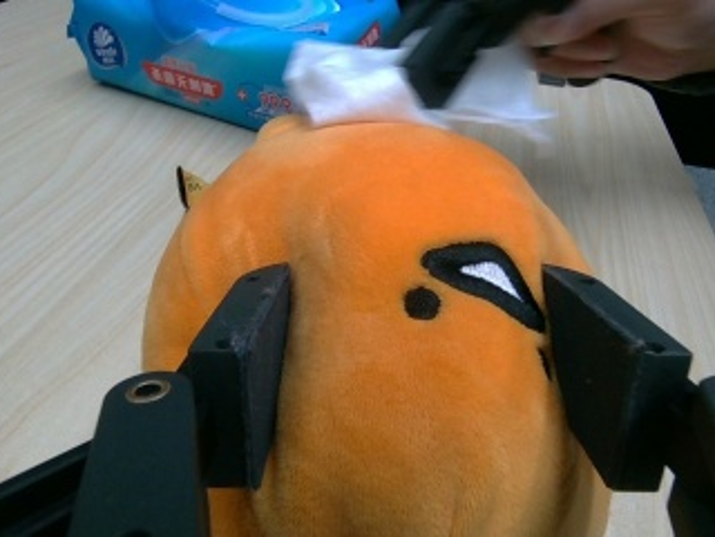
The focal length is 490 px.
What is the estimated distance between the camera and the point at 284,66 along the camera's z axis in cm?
26.6

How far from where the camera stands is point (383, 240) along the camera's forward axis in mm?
89

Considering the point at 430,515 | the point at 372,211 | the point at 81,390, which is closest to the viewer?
the point at 430,515

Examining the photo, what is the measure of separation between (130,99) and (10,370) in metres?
0.221

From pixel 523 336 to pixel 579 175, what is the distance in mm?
243

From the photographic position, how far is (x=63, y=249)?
223 millimetres

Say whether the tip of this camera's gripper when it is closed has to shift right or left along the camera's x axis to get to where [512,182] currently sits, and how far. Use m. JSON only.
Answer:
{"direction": "right", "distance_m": 0.023}

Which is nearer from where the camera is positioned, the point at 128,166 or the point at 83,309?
the point at 83,309

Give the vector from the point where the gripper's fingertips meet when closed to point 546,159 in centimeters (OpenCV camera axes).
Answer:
(10.8, -7.7, 19.2)

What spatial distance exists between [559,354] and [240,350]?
0.184ft

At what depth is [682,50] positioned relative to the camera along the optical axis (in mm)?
215

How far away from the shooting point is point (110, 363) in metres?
0.180

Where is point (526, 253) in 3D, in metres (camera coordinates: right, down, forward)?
(0.034, -0.003, 0.096)

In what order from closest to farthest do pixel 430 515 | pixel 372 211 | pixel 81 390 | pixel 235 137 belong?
pixel 430 515 < pixel 372 211 < pixel 81 390 < pixel 235 137

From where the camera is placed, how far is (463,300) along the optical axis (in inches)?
3.40

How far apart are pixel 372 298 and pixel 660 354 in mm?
45

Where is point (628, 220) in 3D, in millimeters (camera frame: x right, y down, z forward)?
(149, -26, 261)

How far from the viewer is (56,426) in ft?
0.529

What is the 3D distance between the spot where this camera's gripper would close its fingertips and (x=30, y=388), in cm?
14.4

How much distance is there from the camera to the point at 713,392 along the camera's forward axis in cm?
6.3

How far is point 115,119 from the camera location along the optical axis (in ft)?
1.027

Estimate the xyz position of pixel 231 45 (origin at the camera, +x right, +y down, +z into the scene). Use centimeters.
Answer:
(-7.1, -12.5, 27.4)

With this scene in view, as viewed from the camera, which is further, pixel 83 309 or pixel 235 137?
pixel 235 137

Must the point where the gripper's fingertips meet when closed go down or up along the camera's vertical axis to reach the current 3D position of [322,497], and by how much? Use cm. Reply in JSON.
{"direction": "down", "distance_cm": 2.7}

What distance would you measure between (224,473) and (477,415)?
0.039 metres

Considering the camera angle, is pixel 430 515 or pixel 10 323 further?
pixel 10 323

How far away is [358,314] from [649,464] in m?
0.050
